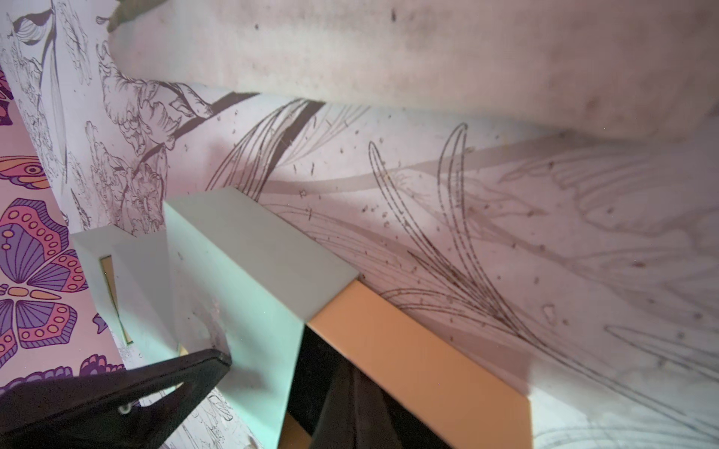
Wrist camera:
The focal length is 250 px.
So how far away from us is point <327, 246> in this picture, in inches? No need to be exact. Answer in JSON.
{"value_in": 5}
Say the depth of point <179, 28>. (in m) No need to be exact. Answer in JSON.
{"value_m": 0.12}
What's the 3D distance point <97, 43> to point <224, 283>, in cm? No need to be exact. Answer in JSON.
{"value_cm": 23}
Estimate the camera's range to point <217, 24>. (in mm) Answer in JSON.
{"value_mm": 106}
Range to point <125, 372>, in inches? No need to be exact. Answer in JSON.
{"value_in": 4}
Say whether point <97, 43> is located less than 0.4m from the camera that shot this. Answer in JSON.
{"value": true}
